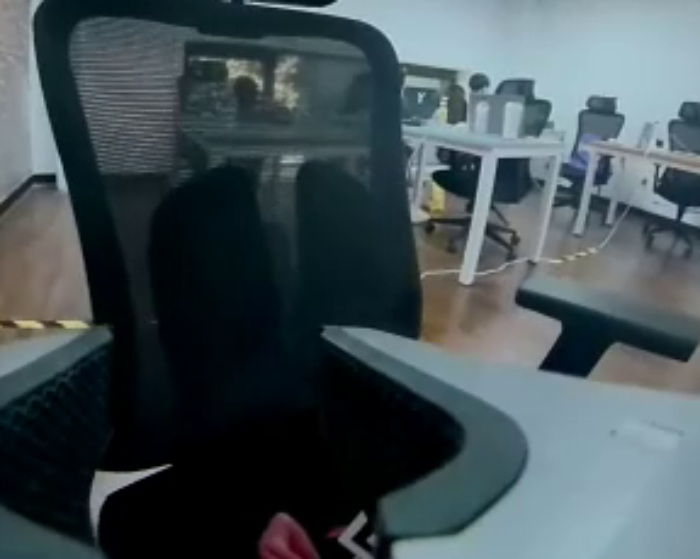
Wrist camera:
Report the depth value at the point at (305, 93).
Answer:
about 436 millimetres
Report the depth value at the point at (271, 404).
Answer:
about 441 millimetres
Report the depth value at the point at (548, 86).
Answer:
about 4084 millimetres
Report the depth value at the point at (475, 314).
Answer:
about 1821 millimetres
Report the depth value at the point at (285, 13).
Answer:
about 414 millimetres
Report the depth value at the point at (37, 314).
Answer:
about 1126 millimetres
